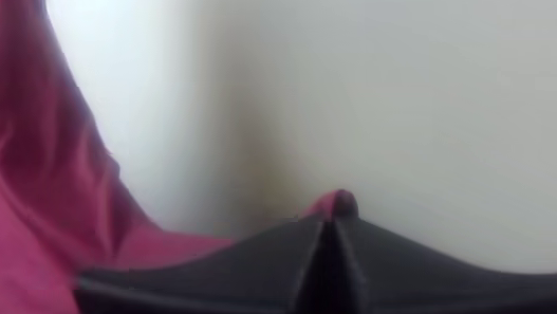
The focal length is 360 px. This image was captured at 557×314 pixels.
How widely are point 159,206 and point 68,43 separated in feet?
1.611

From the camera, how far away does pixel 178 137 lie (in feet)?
2.090

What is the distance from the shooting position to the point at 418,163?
0.439 meters

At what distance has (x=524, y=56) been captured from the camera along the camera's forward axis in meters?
0.334

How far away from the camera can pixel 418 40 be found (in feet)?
1.316

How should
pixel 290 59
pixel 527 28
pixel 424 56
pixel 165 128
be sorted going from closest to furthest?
pixel 527 28
pixel 424 56
pixel 290 59
pixel 165 128

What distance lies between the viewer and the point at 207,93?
579 millimetres

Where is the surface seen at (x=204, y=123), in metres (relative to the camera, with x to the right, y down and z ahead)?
(-0.124, -0.055, 0.596)

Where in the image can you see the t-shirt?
[25, 201]

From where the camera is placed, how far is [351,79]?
1.503 feet

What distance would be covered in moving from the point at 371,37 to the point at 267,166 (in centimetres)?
24.3

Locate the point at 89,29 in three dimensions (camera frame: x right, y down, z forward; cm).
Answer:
(-45.3, -28.2, 72.9)

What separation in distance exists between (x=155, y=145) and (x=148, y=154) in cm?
3.5

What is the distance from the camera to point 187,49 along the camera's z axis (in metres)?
0.582

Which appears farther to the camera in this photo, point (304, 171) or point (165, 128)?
point (165, 128)

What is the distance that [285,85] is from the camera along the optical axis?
50.6cm

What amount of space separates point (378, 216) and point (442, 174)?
106 millimetres

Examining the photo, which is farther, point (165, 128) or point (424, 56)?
point (165, 128)
